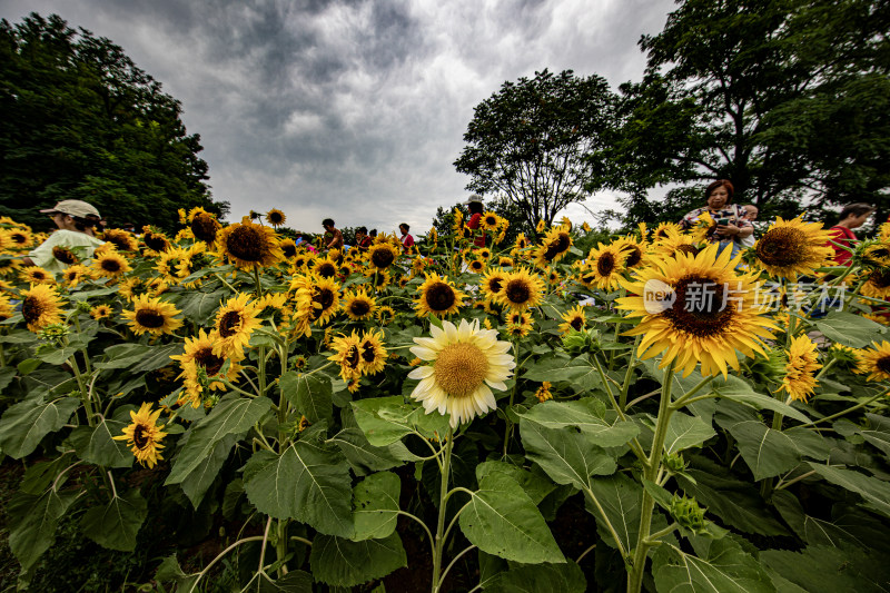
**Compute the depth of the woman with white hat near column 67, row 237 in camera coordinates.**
325.8 cm.

